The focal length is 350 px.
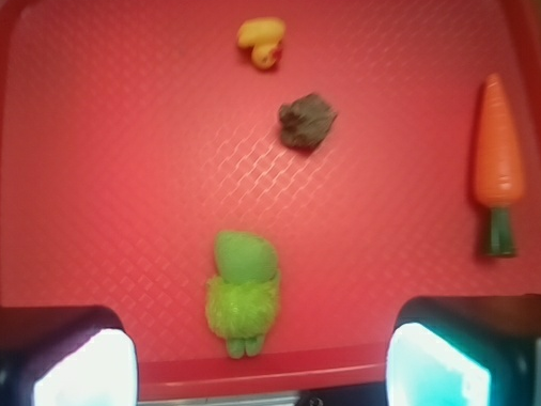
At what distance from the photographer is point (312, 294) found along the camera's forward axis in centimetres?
22.7

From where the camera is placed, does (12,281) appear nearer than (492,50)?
Yes

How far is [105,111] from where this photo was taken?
236 mm

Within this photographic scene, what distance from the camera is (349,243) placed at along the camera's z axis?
23.3 cm

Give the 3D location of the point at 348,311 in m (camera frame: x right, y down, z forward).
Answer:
(0.050, 0.069, 0.227)

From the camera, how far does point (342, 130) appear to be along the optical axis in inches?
9.61

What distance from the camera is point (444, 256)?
0.236m

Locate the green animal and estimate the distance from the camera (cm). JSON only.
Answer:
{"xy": [242, 292], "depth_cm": 19.3}

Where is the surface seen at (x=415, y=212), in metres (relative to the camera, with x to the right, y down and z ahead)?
(0.097, 0.006, 0.239)

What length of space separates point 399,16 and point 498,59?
0.082 meters

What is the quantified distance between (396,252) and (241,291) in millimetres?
108

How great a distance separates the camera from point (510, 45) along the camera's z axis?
0.263 meters

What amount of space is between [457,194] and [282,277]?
0.131 meters

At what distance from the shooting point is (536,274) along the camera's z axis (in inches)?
9.41

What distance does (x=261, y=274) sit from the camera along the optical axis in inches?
7.72

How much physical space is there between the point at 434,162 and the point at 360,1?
0.130 metres
